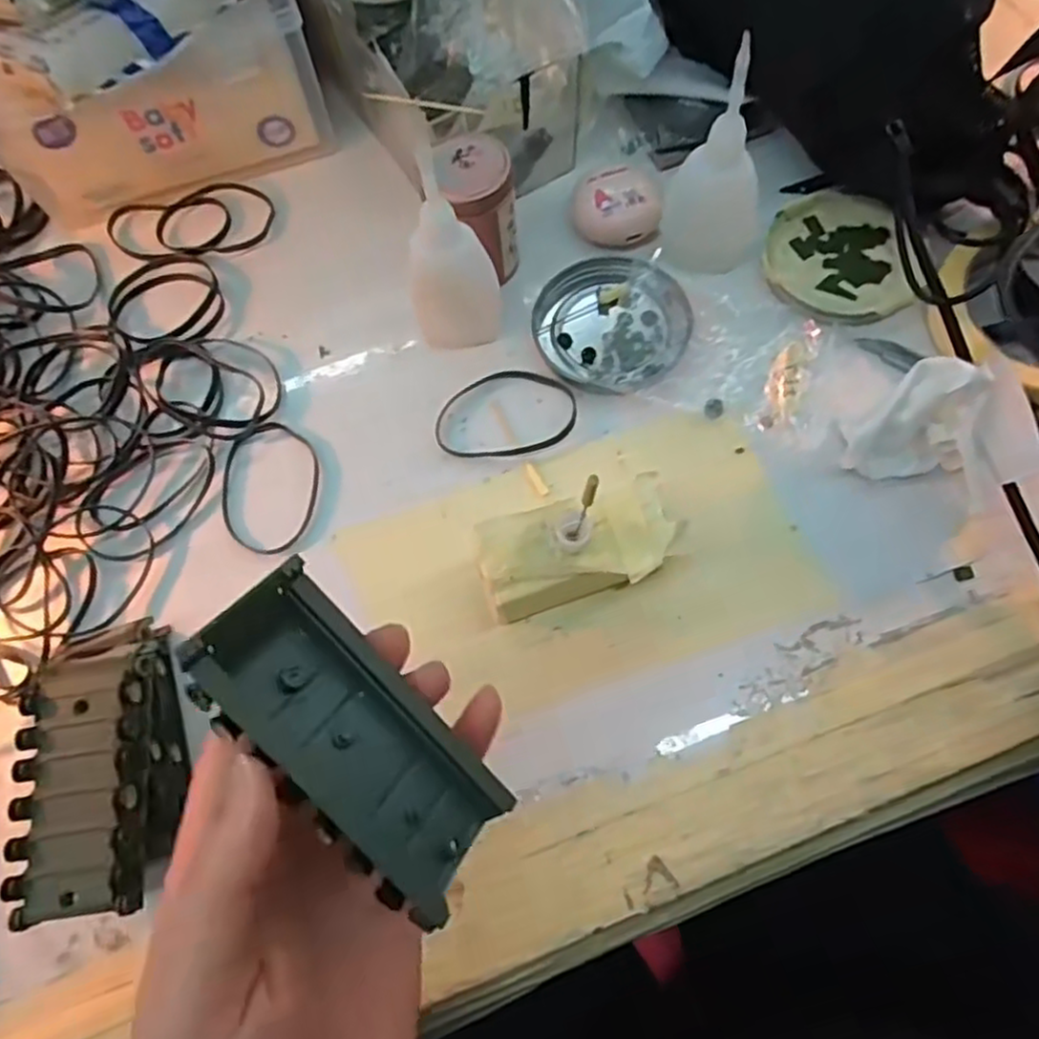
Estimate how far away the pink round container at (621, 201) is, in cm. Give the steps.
Opposite edges: (571, 206), (661, 206)
True size ~ 4.8 cm
Size in the image = 661 - 571 = 90 px
Focal length ~ 720 px
Depth = focal length * true size / size in the image = 720 * 4.8 / 90 = 38.4 cm
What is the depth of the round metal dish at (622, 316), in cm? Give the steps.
Opposite edges: (530, 325), (693, 325)
True size ~ 8.4 cm
Size in the image = 693 - 530 = 163 px
Depth = focal length * true size / size in the image = 720 * 8.4 / 163 = 37.1 cm
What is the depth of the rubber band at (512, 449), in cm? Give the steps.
Opposite edges: (436, 417), (577, 411)
True size ~ 7.0 cm
Size in the image = sqrt((577 - 436)**2 + (417 - 411)**2) = 141 px
Depth = focal length * true size / size in the image = 720 * 7.0 / 141 = 35.7 cm
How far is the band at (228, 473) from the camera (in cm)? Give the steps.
Opposite edges: (270, 421), (270, 556)
True size ~ 6.6 cm
Size in the image = 556 - 421 = 135 px
Depth = focal length * true size / size in the image = 720 * 6.6 / 135 = 35.2 cm
